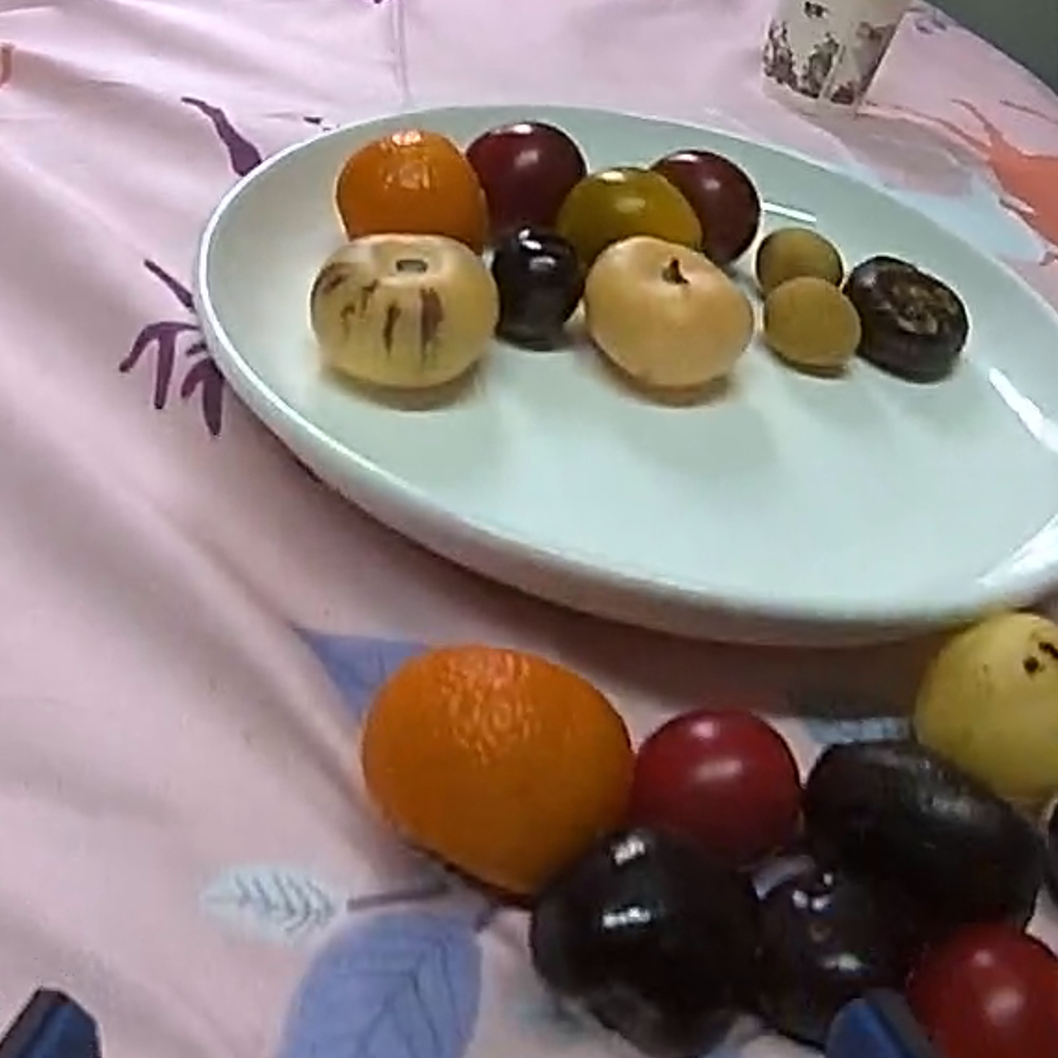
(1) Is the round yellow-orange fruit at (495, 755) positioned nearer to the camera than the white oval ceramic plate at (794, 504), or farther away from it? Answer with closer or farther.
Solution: closer
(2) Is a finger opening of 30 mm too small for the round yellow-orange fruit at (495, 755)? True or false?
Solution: true
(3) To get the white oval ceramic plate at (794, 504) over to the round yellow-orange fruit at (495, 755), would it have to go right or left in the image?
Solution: left
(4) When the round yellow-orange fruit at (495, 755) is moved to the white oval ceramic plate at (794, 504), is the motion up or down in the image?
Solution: up
